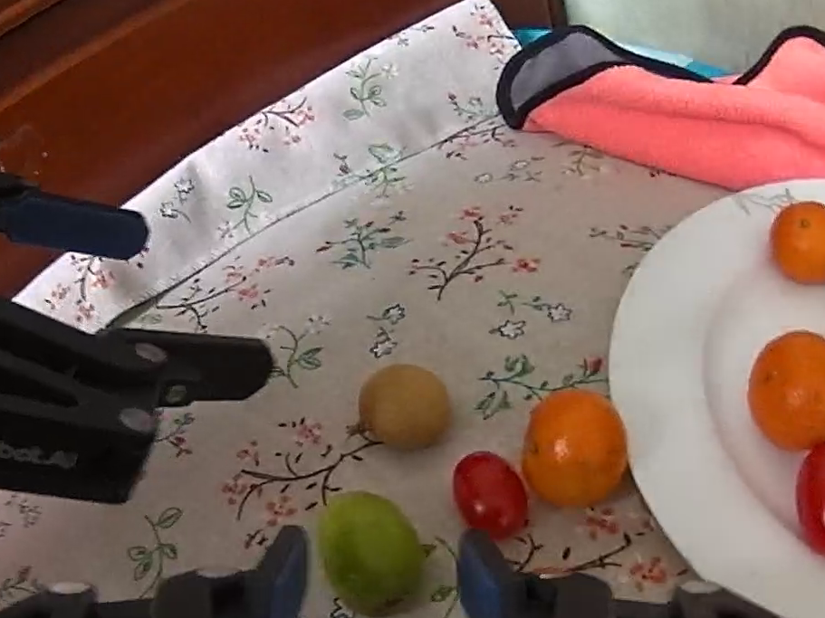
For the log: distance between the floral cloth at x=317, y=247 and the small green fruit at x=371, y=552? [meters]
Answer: It's about 0.191 meters.
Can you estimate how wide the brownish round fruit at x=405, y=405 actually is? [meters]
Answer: roughly 0.029 meters
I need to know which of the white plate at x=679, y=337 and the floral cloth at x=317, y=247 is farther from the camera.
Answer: the floral cloth
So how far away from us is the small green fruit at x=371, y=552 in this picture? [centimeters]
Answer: That's 14.1 centimeters.
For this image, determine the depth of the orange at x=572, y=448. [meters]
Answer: 0.171 meters, roughly.
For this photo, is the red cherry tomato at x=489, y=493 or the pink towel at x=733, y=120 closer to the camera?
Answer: The red cherry tomato is closer to the camera.
